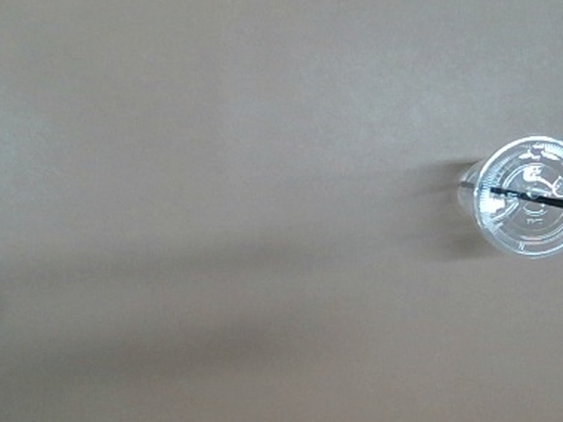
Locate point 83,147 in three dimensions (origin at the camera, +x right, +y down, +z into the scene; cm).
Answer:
(-20.6, -6.5, 61.8)

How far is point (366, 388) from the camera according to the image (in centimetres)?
61.0

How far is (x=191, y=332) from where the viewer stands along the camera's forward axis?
621 millimetres

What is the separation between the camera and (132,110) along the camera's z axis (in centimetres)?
61.1

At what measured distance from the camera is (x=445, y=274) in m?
0.595

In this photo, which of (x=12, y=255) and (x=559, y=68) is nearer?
(x=559, y=68)

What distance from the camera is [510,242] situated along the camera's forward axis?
17.97 inches

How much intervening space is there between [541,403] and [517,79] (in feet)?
1.139

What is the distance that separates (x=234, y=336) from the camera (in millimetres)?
617

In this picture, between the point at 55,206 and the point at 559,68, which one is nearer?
the point at 559,68

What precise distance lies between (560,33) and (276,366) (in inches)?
17.75

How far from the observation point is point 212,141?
0.607m

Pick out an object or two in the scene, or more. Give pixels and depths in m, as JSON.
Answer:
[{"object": "straw", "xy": [532, 197], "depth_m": 0.450}]

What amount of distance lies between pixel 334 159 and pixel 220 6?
0.624 feet

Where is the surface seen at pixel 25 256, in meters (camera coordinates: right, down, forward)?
(-0.275, 0.051, 0.630)

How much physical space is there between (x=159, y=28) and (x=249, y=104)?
0.386ft

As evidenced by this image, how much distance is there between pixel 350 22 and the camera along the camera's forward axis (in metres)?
0.588
